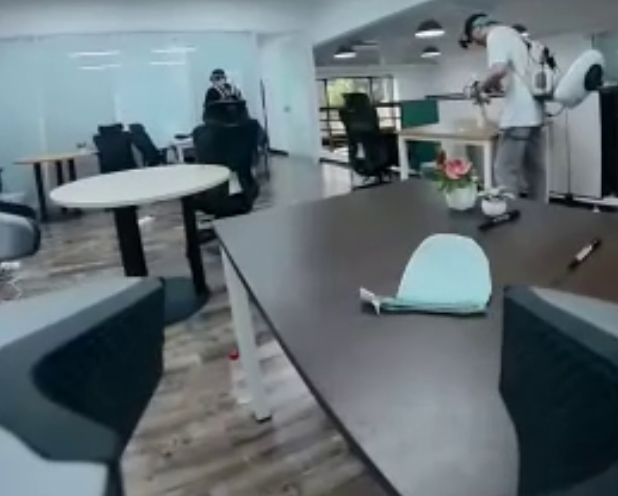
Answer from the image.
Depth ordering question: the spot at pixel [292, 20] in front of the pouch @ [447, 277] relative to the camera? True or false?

false

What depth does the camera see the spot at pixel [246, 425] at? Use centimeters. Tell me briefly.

Relative to the camera, the spot at pixel [246, 425] sits at a depth of 133.7cm.

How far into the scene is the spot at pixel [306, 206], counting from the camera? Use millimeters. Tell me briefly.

The spot at pixel [306, 206] appears at a camera distance of 1192mm.

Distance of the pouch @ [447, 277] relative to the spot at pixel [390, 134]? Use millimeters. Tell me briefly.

Measured in 3D, the distance from the spot at pixel [390, 134] to the pouch @ [447, 277] is 2959mm.

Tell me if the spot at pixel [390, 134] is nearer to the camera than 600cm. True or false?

true

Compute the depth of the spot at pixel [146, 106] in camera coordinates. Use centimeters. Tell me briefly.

From the lens, the spot at pixel [146, 106] is about 454.2cm away.

